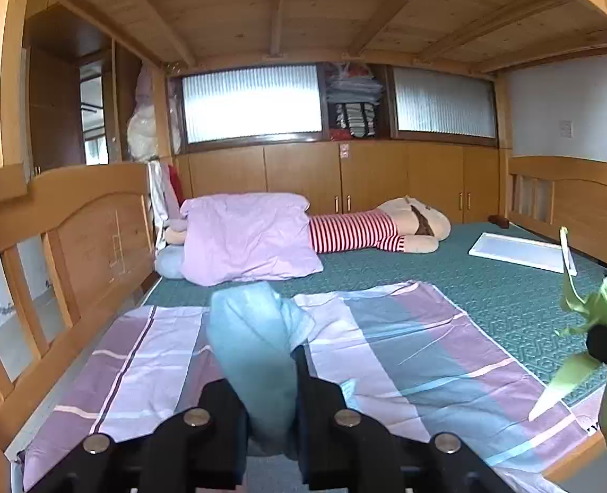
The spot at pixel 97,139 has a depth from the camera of 2727 millimetres.
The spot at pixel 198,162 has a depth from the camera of 1568 millimetres.
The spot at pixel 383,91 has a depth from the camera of 1709 millimetres.
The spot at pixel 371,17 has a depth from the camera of 1039 millimetres.
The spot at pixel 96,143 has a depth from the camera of 2727 millimetres.
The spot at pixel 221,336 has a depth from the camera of 90 millimetres.
